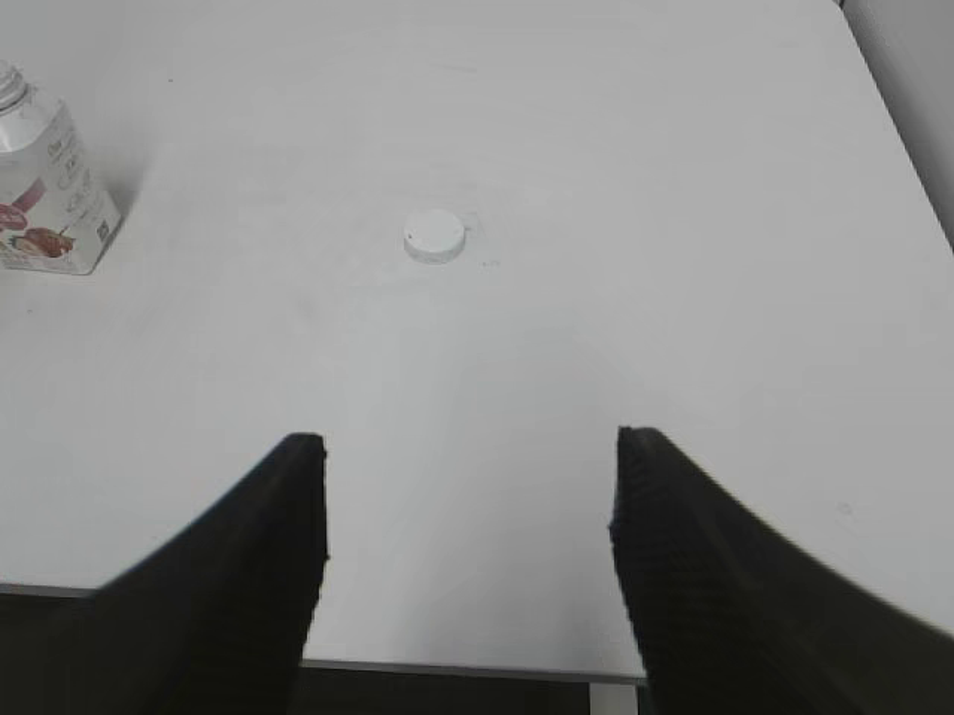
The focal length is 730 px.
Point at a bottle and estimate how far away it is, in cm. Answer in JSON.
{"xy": [48, 185], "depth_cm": 39.5}
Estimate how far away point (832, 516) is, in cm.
36.4
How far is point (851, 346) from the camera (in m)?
0.43
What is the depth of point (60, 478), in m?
0.36
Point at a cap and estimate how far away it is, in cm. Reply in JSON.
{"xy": [436, 237], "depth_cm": 45.7}
